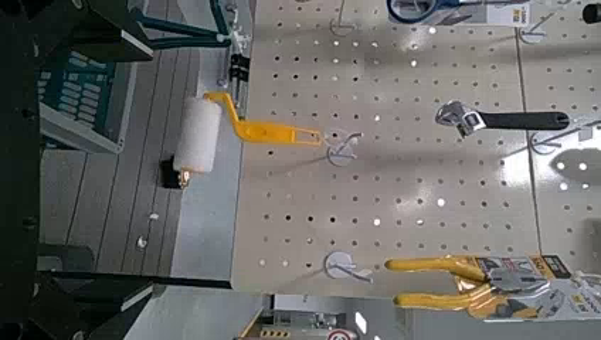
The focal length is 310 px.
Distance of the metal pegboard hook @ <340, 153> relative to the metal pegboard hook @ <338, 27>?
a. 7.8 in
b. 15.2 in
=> a
